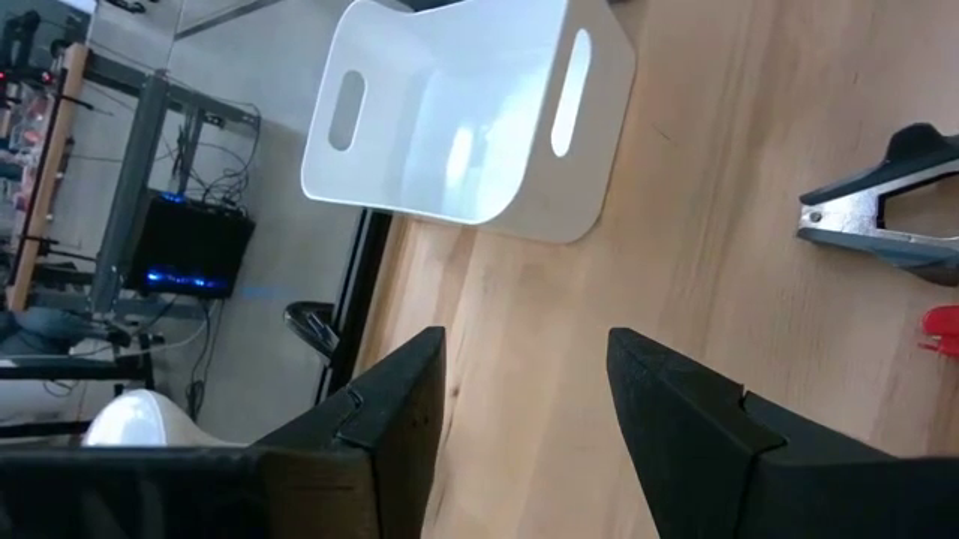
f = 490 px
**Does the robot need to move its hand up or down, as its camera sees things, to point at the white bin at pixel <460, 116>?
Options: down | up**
up

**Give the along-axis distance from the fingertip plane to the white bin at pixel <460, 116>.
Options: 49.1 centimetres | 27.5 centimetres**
27.5 centimetres

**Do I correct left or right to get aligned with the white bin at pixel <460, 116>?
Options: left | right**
left

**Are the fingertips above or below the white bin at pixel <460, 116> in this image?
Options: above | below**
below

